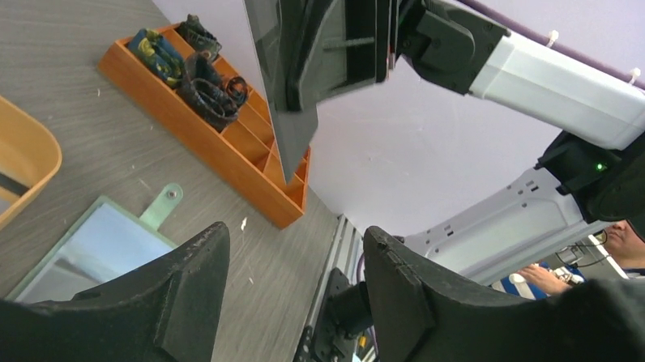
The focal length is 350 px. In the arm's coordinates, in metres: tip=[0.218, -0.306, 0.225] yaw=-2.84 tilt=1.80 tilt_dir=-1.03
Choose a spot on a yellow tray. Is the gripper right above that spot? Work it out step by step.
Yellow tray: pixel (4, 139)
Going straight down, the gripper lands: below the picture
Offset right in the picture ≈ -0.159 m
Offset up in the picture ≈ 0.147 m
Picture right, in the arm's axes = (cos(yaw), sin(yaw)) = (cos(-2.84), sin(-2.84)) = (-0.955, -0.297)
Picture up, in the arm's axes = (-sin(yaw), cos(yaw)) = (0.297, -0.955)
Move = offset right * picture right + offset up * picture up = -0.159 * (-0.955, -0.297) + 0.147 * (0.297, -0.955) = (0.196, -0.093) m
Goal = tip + move = (0.218, -0.306) + (0.196, -0.093) = (0.414, -0.399) m
Length of the move = sqrt(0.196^2 + (-0.093)^2) = 0.217 m
Lined up (within 0.02 m)? 0.217 >= 0.02, so no
